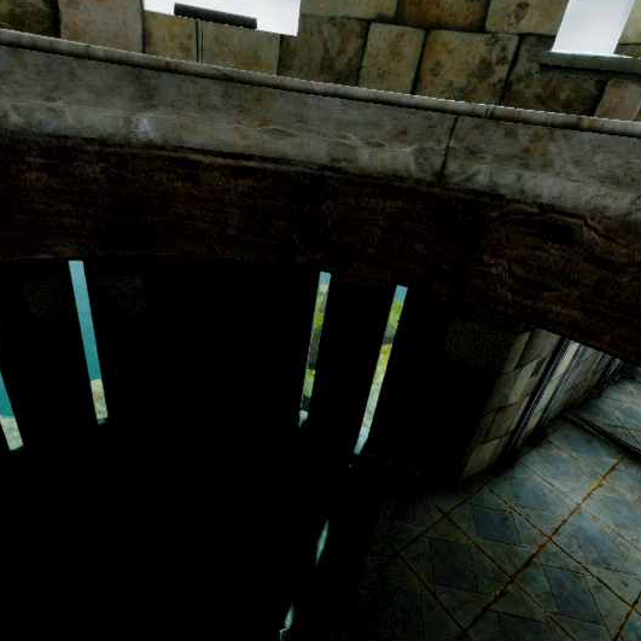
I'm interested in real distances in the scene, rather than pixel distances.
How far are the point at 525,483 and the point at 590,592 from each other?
148 centimetres

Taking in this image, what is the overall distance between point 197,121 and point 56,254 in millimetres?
677

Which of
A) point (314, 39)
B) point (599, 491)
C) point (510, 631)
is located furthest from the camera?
point (599, 491)

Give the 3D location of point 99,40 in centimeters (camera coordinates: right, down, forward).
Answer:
(-186, -235, 319)

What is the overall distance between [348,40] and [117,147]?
311 cm

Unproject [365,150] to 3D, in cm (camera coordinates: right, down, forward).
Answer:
(15, -59, 134)

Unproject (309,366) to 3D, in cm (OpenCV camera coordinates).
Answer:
(-54, 213, 1797)

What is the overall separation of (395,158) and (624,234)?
29.0 inches

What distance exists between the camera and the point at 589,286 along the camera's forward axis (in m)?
1.28

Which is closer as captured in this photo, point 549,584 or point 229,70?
point 229,70

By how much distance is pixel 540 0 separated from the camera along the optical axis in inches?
123

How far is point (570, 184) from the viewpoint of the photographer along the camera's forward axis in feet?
3.94

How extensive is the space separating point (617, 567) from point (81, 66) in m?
6.90

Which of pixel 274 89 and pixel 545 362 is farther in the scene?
pixel 545 362

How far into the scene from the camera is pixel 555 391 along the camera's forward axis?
19.8 feet

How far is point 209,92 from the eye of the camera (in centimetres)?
132

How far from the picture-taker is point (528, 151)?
1.30 meters

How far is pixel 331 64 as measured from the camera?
361 centimetres

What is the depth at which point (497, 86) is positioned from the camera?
11.2 feet

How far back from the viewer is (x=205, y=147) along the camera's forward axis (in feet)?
4.29

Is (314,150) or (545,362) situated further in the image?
(545,362)

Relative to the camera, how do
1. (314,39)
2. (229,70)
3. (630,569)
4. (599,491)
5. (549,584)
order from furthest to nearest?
(599,491)
(630,569)
(549,584)
(314,39)
(229,70)

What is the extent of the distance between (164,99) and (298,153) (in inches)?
19.1
